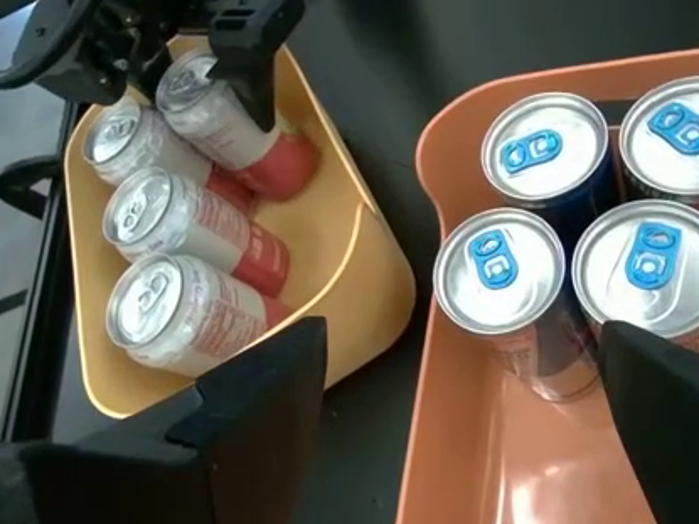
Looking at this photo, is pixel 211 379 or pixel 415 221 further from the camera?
pixel 415 221

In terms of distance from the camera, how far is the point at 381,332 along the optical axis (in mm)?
328

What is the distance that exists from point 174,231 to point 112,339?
0.07 meters

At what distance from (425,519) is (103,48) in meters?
0.28

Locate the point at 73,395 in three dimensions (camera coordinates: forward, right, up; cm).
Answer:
(51.4, -24.1, -11.7)

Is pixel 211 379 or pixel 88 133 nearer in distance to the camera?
pixel 211 379

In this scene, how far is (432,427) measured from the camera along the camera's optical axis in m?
0.26

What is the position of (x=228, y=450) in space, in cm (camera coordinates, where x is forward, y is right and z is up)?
(6.5, -1.4, -2.2)

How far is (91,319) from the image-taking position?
34.6cm

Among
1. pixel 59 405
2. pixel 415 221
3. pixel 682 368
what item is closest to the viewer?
pixel 682 368

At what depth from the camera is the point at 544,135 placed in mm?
216

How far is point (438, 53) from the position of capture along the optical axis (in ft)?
1.50

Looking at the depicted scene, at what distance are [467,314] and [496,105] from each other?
0.12m

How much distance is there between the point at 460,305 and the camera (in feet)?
0.68

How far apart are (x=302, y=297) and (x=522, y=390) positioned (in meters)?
0.17

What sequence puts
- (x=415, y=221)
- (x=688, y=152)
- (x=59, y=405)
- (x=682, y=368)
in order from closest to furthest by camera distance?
(x=682, y=368) → (x=688, y=152) → (x=415, y=221) → (x=59, y=405)

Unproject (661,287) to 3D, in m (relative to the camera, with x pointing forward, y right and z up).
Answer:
(0.170, 0.104, -0.009)

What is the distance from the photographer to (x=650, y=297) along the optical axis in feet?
0.56

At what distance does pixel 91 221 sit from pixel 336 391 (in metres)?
0.20

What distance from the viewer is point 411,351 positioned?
0.36 metres

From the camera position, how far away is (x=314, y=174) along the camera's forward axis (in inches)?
17.84

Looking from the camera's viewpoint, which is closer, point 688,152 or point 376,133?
point 688,152

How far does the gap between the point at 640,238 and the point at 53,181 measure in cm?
64.2
